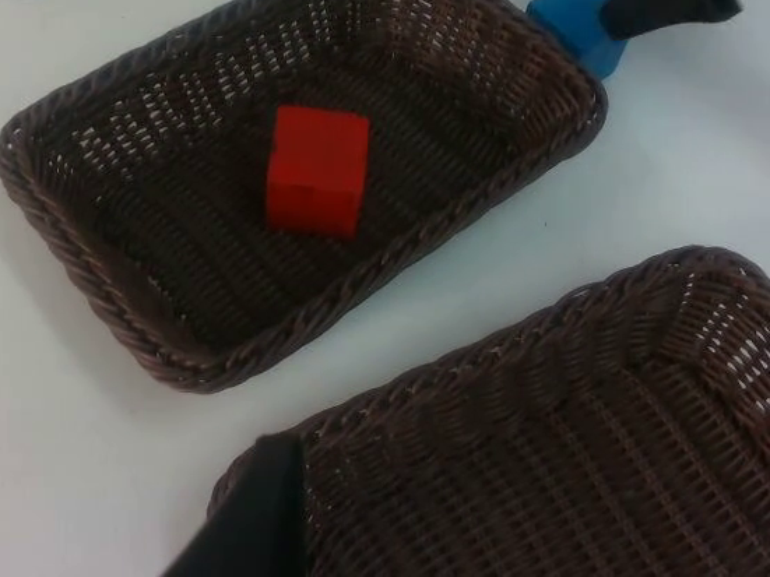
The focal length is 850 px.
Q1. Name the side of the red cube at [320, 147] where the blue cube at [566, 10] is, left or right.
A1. right

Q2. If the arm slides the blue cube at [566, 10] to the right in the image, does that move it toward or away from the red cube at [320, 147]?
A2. away from

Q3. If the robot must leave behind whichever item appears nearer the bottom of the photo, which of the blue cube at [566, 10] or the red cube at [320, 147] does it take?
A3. the blue cube

